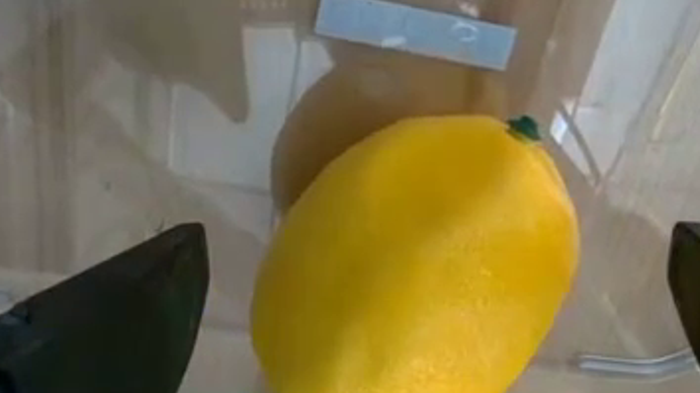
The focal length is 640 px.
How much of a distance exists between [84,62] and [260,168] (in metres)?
0.04

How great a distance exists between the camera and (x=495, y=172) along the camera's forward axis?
3.82 inches

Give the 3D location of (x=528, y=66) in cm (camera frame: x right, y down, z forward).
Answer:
(3.8, -2.8, 13.4)

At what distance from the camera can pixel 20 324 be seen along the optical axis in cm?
7.2

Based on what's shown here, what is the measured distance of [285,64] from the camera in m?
0.13

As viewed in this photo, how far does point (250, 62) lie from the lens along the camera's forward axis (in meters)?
0.13

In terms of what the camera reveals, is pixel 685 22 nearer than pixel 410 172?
No

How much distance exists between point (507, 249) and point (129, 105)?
8.3cm

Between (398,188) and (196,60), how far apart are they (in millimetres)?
56

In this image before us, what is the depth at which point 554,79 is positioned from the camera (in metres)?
0.14

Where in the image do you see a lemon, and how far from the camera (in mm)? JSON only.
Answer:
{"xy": [416, 277], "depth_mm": 96}

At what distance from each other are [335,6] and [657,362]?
137mm

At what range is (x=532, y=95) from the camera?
13.7 cm

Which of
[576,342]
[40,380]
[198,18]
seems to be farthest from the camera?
[576,342]

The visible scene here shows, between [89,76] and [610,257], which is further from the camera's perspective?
[610,257]

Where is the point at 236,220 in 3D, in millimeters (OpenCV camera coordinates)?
(-26, 5, 150)

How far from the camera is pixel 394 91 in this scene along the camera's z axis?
0.14 m

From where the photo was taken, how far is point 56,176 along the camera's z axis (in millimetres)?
142
